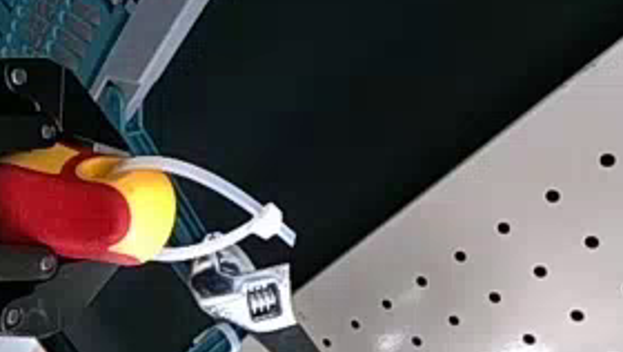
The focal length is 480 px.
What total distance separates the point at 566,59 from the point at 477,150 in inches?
2.44

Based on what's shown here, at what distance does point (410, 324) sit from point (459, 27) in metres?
0.172

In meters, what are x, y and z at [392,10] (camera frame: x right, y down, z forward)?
(0.045, -0.092, 0.270)

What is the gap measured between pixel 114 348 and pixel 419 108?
0.392 meters

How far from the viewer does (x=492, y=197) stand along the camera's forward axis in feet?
0.807

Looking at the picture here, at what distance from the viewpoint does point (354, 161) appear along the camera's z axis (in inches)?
11.95

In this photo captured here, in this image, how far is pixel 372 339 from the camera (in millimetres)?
303

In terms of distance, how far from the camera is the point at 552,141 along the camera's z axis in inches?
8.93

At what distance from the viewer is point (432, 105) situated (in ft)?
0.889

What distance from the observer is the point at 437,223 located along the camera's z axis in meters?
0.264

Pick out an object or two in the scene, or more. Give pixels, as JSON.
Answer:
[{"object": "screwdriver", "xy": [74, 206]}, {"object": "basket", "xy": [174, 23]}]

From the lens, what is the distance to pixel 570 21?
23.0 cm

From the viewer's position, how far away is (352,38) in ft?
0.934

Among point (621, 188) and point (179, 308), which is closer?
point (621, 188)

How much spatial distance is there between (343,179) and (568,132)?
0.441 ft

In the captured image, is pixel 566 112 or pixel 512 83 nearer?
pixel 566 112

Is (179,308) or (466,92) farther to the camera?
(179,308)

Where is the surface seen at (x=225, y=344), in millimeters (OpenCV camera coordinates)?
(-36, 72, 202)
